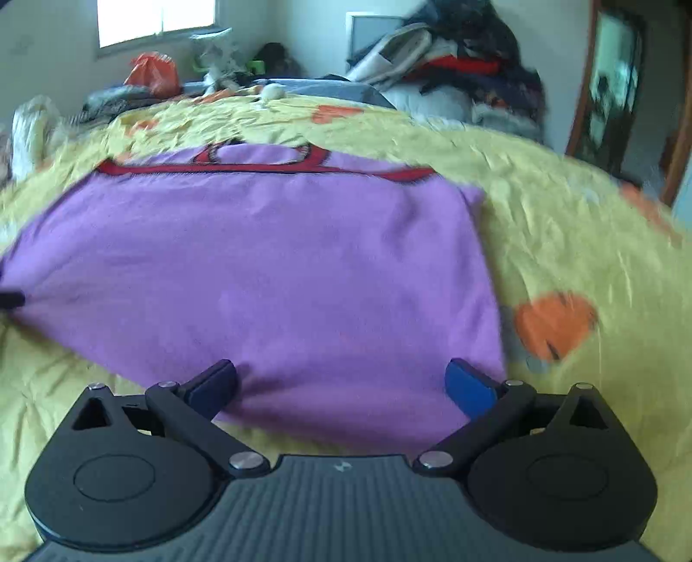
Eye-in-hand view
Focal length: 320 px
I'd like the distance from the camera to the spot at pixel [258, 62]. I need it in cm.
about 206.3 cm
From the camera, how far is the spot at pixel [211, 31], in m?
about 1.813 m
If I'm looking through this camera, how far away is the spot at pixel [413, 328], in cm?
about 16.2 cm
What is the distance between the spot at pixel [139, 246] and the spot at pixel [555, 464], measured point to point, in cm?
about 26.6 cm
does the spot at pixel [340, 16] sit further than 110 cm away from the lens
yep
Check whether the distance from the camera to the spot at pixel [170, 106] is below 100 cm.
yep
